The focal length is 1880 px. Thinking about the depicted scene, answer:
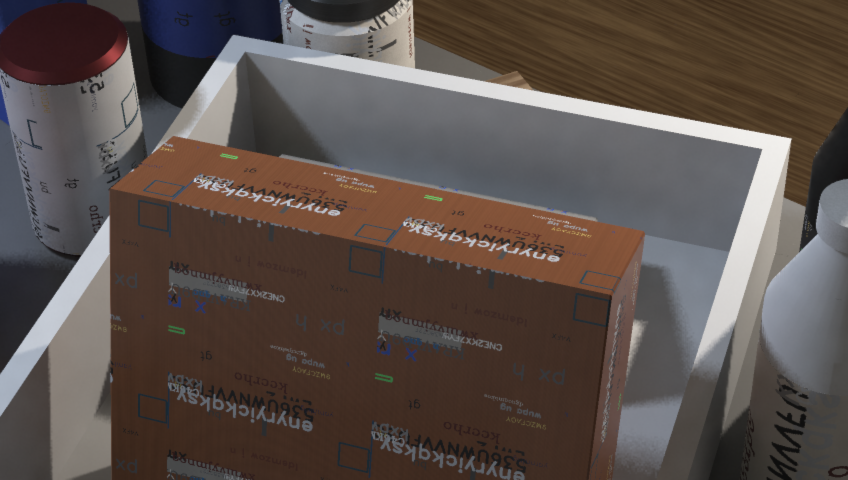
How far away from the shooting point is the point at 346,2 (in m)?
0.977

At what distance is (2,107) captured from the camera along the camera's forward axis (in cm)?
106.9

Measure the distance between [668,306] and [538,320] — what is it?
9.26 inches

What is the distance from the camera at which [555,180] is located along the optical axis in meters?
0.986

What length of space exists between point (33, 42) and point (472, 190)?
243 mm

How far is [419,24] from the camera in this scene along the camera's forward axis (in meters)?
2.485

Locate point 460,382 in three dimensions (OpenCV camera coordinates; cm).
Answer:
(1.5, 5.7, 75.2)

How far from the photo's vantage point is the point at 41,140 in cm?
93.6

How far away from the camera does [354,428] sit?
777 millimetres

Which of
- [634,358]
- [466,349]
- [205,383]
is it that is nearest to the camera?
[466,349]

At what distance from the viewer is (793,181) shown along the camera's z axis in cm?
223.4

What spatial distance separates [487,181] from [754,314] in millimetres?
162

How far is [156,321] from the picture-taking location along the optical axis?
2.583ft

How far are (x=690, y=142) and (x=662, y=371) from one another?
4.57 inches

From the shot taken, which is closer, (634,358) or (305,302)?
(305,302)

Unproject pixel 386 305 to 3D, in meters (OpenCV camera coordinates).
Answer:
(-0.015, 0.026, 0.748)

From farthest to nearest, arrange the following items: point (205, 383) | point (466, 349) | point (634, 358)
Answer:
point (634, 358), point (205, 383), point (466, 349)

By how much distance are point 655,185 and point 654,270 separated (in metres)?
0.044

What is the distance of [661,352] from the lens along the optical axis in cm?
92.7

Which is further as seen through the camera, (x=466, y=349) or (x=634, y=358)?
(x=634, y=358)

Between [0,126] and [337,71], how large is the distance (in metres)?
0.218

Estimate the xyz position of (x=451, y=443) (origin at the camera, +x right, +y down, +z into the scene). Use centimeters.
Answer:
(1.1, 8.3, 76.5)
